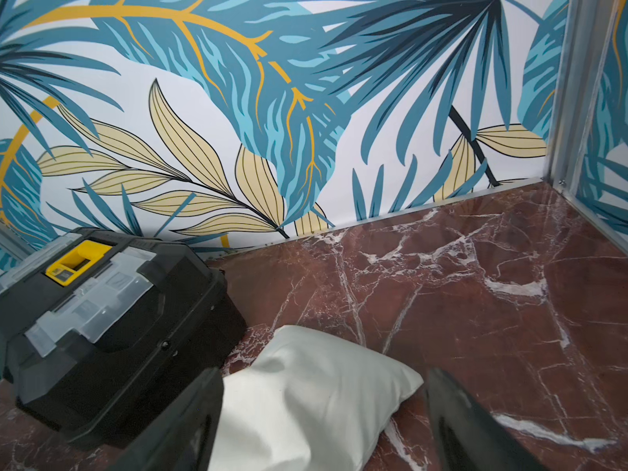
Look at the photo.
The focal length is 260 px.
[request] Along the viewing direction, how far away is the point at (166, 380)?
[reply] around 32.8 centimetres
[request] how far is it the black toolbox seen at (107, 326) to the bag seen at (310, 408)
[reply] around 22.2 centimetres
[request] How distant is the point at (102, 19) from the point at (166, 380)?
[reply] around 49.8 centimetres
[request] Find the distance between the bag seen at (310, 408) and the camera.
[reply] around 22.7 centimetres
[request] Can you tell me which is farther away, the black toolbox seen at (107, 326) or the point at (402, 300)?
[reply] the point at (402, 300)
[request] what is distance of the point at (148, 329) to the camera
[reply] around 30.7 centimetres
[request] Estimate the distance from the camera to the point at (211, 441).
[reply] around 9.0 centimetres
